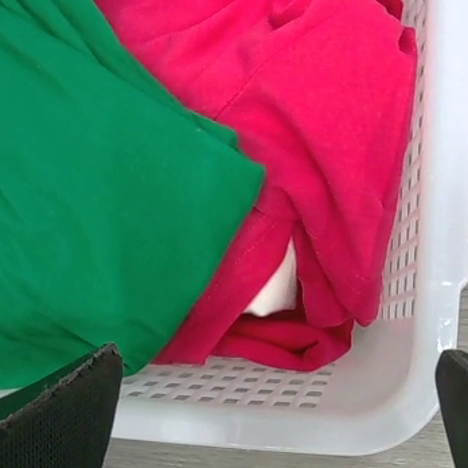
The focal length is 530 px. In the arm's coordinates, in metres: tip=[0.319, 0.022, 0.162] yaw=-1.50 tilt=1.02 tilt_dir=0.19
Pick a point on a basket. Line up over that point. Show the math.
Basket: at (358, 406)
Spot straight below the gripper: (328, 363)
Gap right in the image ~ 0.017 m
Gap up in the image ~ -0.016 m
Image right, in the arm's axes = (cos(yaw), sin(yaw)) = (cos(-1.50), sin(-1.50)) = (0.071, -0.997)
Image up, in the arm's axes = (-sin(yaw), cos(yaw)) = (0.997, 0.071)
Move = gap right * image right + gap up * image up = 0.017 * (0.071, -0.997) + (-0.016) * (0.997, 0.071) = (-0.015, -0.018) m
Goal = tip + move = (0.319, 0.022) + (-0.015, -0.018) = (0.304, 0.004) m
Length of the move = sqrt((-0.015)**2 + (-0.018)**2) = 0.023 m
Lined up before moving (within 0.02 m)? 0.023 >= 0.02, so no
